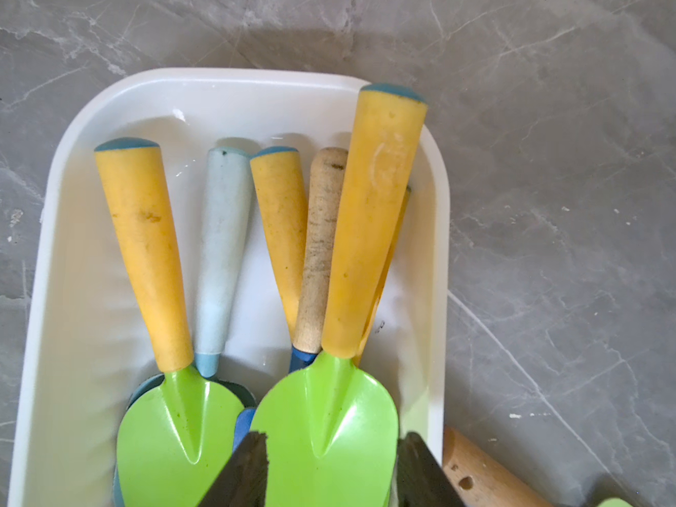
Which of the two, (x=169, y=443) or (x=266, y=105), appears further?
(x=169, y=443)

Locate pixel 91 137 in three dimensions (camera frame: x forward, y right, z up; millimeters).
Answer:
(143, -106, 46)

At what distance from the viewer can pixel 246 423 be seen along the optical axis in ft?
0.55

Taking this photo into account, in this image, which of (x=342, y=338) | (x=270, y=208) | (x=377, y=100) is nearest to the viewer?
(x=377, y=100)

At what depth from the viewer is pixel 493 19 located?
219 millimetres

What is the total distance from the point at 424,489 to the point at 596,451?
18.7 centimetres

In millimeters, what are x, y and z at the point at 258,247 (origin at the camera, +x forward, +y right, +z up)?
(201, -47, 3)

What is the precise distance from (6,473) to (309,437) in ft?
0.60

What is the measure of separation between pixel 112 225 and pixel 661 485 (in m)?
0.32

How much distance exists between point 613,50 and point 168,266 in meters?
0.28

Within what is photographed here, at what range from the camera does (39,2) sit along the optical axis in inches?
8.34

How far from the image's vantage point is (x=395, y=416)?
0.544 ft

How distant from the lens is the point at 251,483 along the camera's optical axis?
0.08 meters

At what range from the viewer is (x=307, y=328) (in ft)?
0.54

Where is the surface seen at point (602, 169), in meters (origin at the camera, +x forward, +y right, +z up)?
(0.213, 0.156, 0.047)

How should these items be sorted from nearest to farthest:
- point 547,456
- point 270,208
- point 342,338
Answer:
point 342,338
point 270,208
point 547,456

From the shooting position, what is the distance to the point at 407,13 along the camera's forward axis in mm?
217

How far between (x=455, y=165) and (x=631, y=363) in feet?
0.47

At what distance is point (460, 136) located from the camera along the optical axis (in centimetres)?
21.2

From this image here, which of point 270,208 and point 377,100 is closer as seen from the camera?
point 377,100

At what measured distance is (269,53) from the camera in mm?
213

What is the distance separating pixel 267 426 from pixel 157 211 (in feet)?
0.34
